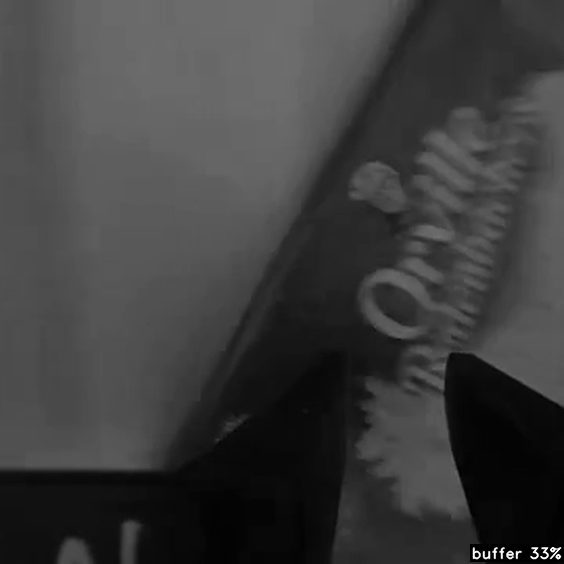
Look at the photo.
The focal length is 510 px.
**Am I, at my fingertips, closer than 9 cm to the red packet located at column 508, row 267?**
Yes.

